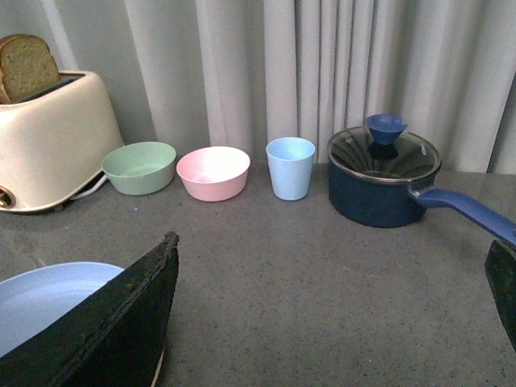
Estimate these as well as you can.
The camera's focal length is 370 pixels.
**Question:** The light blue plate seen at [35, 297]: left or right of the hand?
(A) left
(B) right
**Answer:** A

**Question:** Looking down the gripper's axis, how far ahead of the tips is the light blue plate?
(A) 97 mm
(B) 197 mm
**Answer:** B

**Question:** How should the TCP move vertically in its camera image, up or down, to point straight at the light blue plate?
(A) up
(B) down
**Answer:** B

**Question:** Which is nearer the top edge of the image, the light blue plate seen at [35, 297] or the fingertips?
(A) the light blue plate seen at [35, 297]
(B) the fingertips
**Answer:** B

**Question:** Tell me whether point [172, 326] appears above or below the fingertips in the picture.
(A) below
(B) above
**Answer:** A

